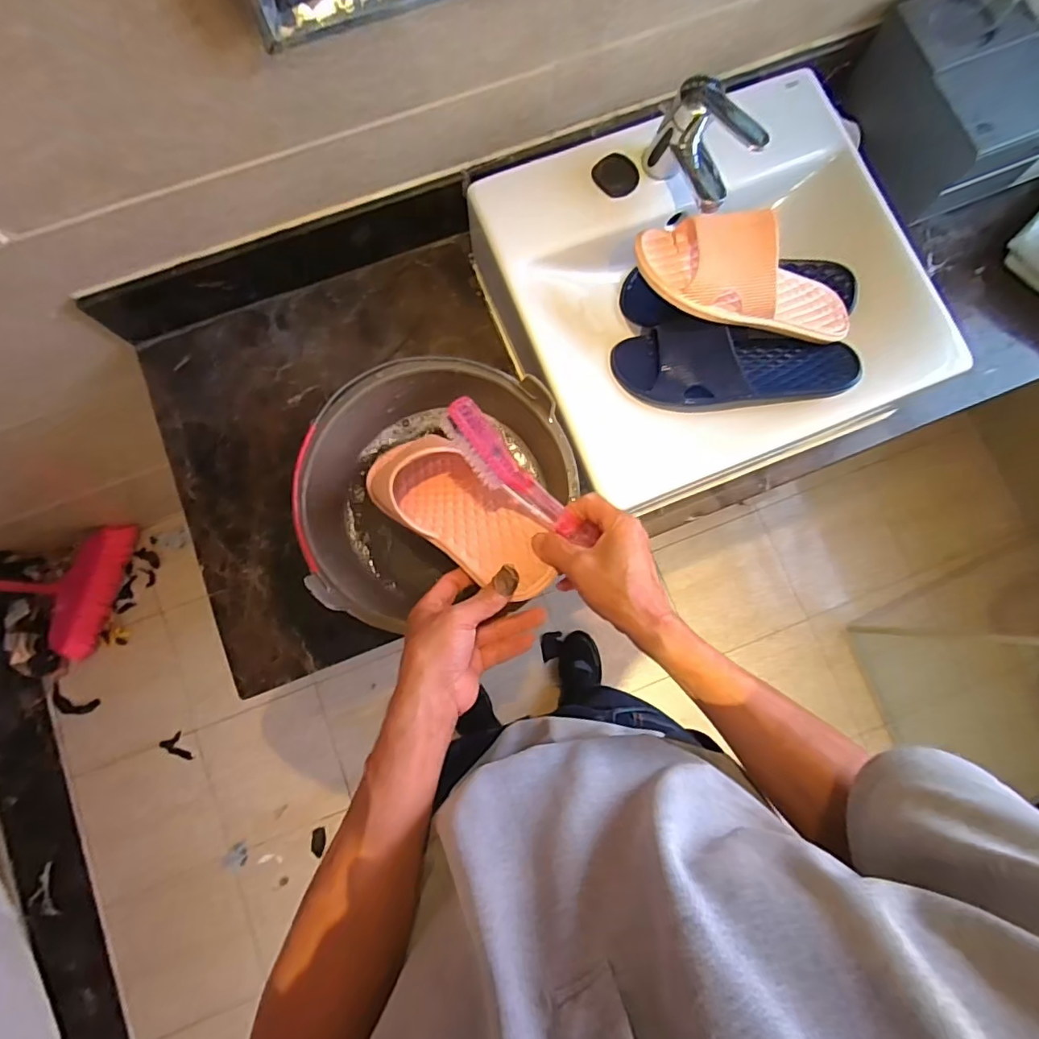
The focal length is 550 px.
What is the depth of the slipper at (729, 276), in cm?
57.1
